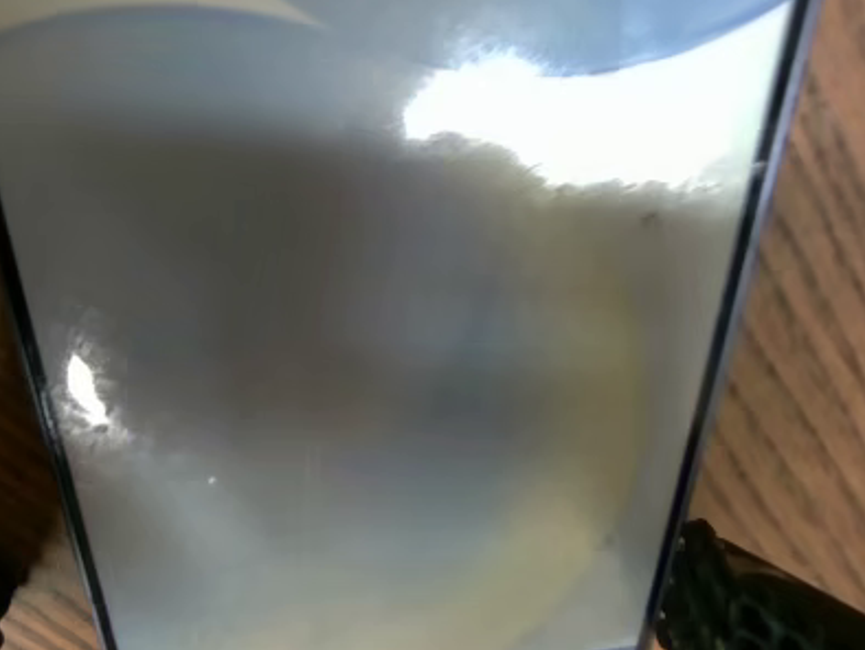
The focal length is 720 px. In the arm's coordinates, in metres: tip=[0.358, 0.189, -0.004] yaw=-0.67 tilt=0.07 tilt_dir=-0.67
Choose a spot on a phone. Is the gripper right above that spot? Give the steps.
Phone: pixel (374, 148)
Spot straight below the gripper: (332, 560)
Gap right in the image ≈ 0.004 m
Gap up in the image ≈ 0.056 m
Image right, in the arm's axes = (cos(yaw), sin(yaw)) = (cos(-0.67), sin(-0.67)) = (0.784, -0.621)
Image up, in the arm's axes = (-sin(yaw), cos(yaw)) = (0.621, 0.784)
Move = gap right × image right + gap up × image up = 0.004 × (0.784, -0.621) + 0.056 × (0.621, 0.784) = (0.038, 0.041) m
New position = tip + move = (0.358, 0.189) + (0.038, 0.041) = (0.396, 0.230) m
Length of the move = √(0.038² + 0.041²) = 0.056 m
Lined up (within 0.02 m)? 0.056 ≥ 0.02, so no
